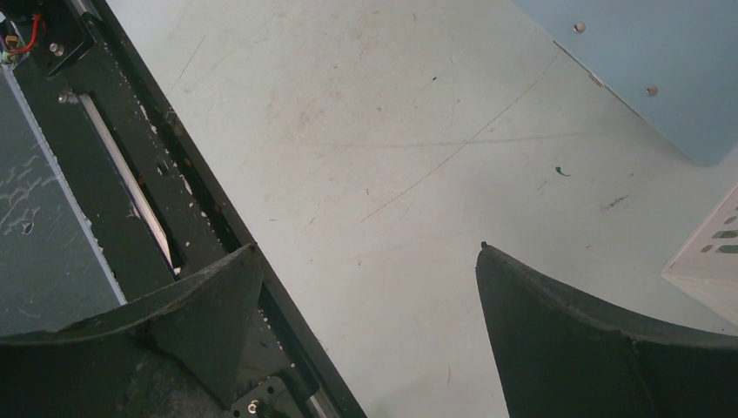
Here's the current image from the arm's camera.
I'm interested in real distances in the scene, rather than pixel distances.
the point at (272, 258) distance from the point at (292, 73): 18 centimetres
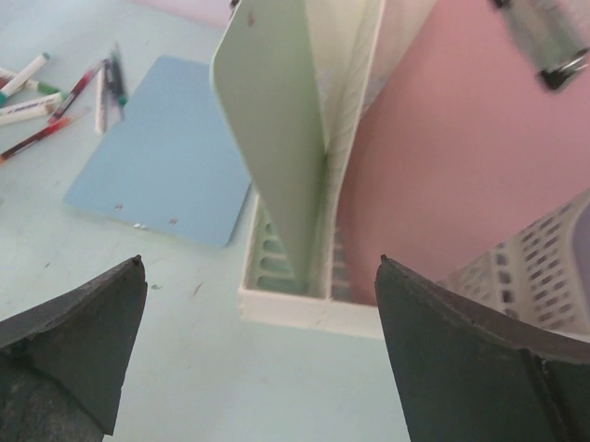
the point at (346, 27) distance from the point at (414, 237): 22 centimetres
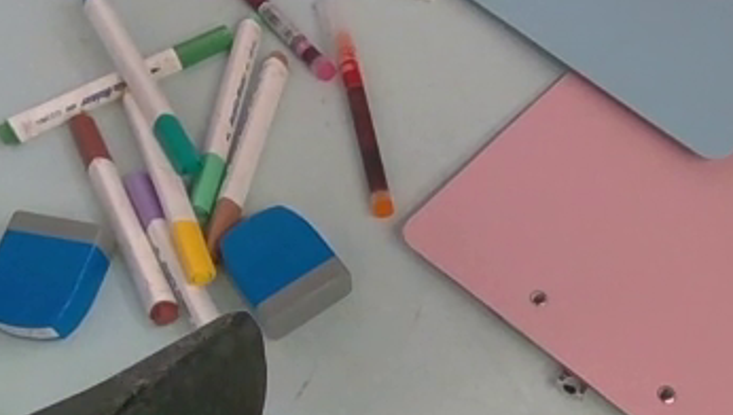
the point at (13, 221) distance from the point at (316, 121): 15 centimetres
